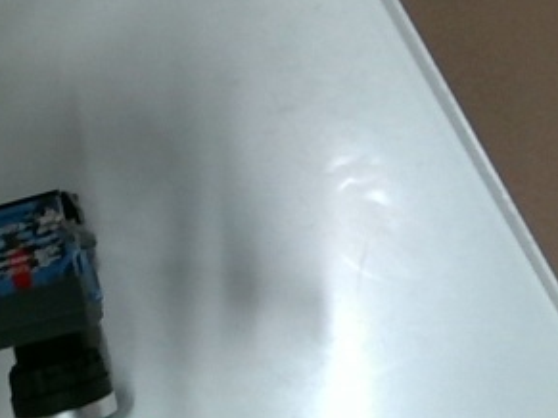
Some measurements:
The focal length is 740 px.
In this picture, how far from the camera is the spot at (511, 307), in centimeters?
24.2 cm from the camera.
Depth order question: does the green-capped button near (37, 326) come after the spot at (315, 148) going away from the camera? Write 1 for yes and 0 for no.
0
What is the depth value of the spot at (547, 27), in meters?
Depth: 0.309 m.
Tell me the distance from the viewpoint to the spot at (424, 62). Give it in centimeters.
Looks like 23.7 cm.
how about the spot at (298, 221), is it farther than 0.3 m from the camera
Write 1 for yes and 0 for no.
0
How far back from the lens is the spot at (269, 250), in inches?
About 9.2 in.
